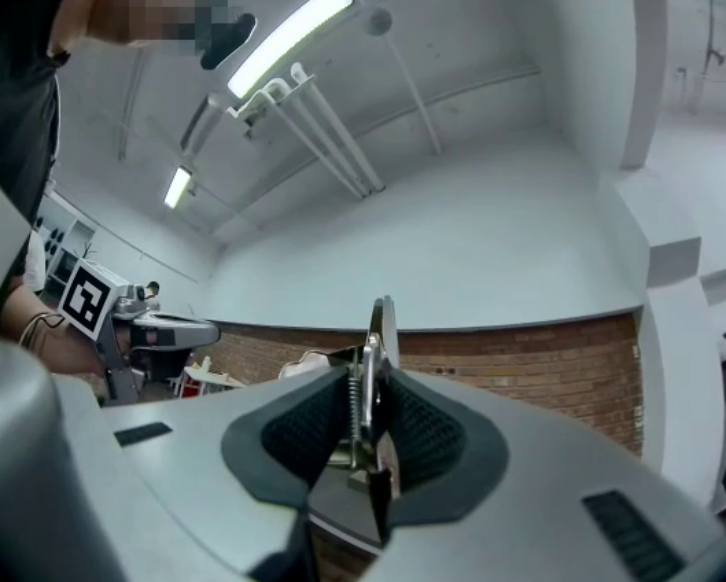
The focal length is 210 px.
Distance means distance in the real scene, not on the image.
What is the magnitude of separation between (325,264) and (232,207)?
7.653 feet

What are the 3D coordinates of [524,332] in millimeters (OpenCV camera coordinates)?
(885, 250, 966)

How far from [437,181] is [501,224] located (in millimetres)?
713

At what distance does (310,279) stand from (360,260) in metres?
0.55

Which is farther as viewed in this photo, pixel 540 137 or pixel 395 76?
pixel 395 76

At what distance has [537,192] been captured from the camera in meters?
1.04

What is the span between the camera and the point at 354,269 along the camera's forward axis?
1.67 meters

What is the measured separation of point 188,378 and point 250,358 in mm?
914

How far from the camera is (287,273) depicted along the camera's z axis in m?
2.20

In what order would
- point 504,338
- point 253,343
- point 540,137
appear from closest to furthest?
point 504,338 → point 540,137 → point 253,343

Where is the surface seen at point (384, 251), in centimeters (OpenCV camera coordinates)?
(17.0, -30.2, 157.3)

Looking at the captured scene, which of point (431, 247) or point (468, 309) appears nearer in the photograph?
point (468, 309)

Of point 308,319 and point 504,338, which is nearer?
point 504,338

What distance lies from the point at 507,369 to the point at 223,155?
3044mm

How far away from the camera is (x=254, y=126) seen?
1452mm

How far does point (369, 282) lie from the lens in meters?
1.53

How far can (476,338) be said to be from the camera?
3.638 ft

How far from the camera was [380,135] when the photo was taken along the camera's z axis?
1655 mm

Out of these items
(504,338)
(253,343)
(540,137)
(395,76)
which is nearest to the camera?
(504,338)

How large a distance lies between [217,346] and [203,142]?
2.76 metres

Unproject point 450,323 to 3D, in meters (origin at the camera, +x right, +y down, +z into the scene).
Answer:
(0.488, 0.187, 1.107)

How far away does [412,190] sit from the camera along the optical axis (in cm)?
167.2

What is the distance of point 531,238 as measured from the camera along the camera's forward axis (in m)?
1.00
